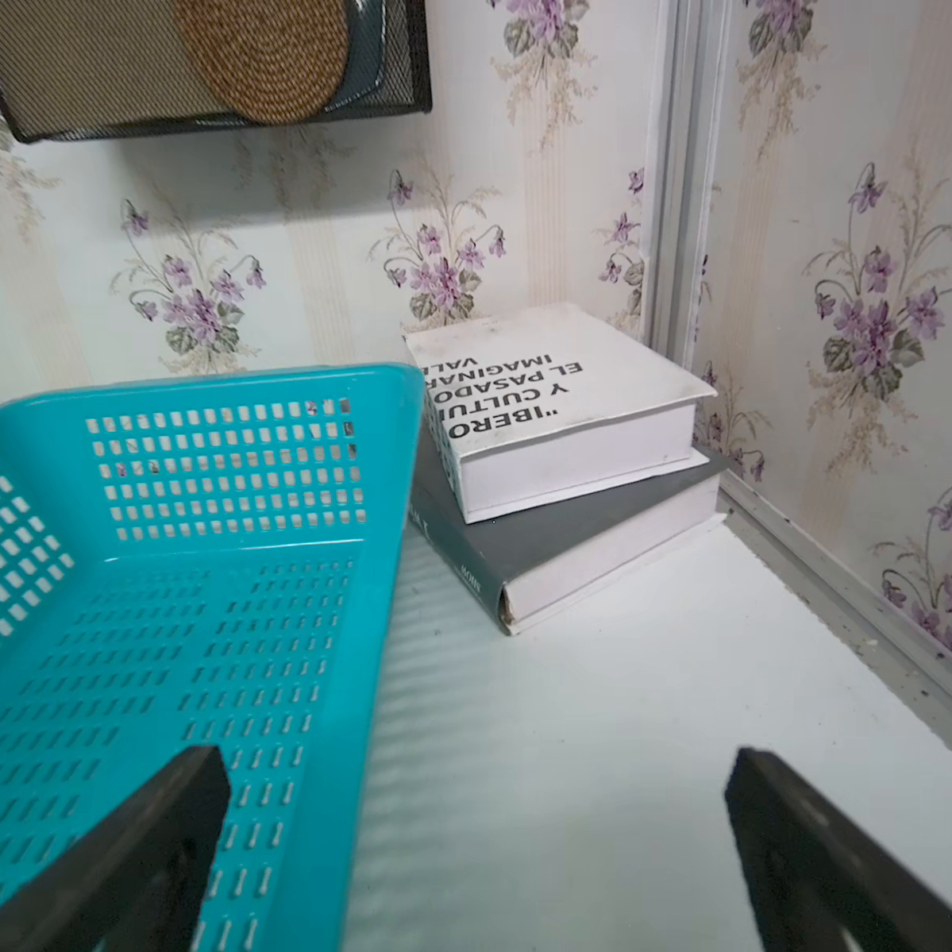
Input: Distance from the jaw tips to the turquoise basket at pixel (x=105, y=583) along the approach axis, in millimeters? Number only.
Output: 211
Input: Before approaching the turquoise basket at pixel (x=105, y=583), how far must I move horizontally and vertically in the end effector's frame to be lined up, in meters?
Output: 0.234 left / 0.123 down
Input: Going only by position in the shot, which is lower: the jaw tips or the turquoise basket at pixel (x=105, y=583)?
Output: the jaw tips
